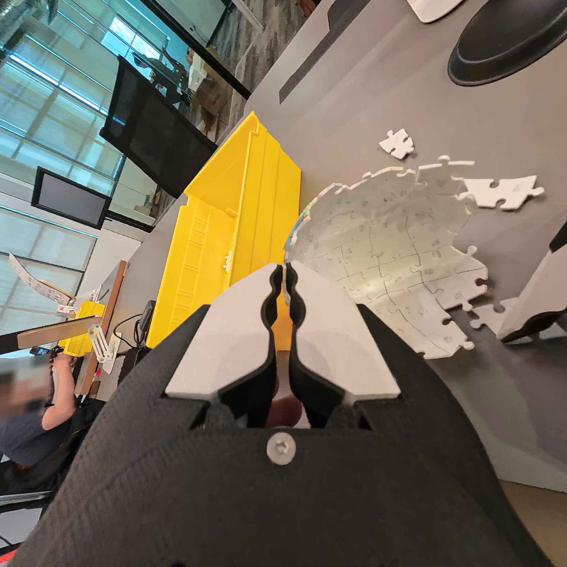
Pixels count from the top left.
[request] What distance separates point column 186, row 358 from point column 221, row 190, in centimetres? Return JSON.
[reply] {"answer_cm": 40}
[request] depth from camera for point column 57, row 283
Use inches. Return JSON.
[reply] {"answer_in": 151}
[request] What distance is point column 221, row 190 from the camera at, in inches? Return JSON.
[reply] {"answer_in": 16}
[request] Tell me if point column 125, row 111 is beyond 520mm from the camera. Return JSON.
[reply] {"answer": true}
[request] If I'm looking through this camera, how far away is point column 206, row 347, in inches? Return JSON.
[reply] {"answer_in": 3}
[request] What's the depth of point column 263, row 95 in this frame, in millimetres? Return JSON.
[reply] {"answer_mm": 561}
